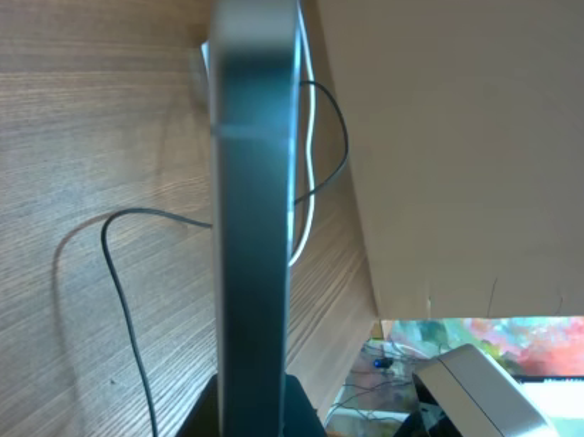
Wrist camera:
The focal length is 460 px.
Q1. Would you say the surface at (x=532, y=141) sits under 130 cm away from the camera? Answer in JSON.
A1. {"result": true}

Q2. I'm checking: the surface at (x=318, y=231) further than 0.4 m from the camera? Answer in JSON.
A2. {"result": true}

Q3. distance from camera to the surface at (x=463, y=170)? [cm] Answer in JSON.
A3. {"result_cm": 85.1}

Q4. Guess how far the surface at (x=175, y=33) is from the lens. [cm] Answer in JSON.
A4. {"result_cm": 49.5}

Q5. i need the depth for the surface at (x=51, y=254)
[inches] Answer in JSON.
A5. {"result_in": 13.2}

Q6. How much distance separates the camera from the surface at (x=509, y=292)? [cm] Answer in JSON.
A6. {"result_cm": 89.3}

